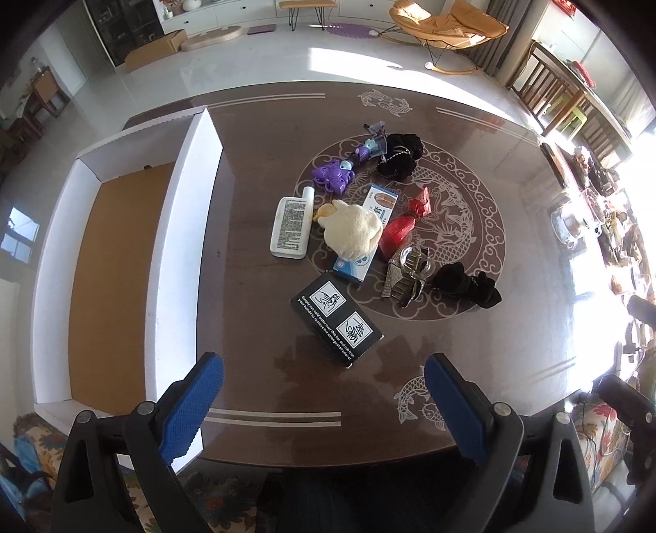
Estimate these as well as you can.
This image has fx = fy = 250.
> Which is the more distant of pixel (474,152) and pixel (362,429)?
Pixel (474,152).
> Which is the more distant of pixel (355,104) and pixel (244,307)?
Pixel (355,104).
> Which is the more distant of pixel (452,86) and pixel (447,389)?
Pixel (452,86).
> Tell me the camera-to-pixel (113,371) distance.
28.1 centimetres.
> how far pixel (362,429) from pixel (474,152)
54.6 centimetres.
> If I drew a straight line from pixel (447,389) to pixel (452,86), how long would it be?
71.6 centimetres.
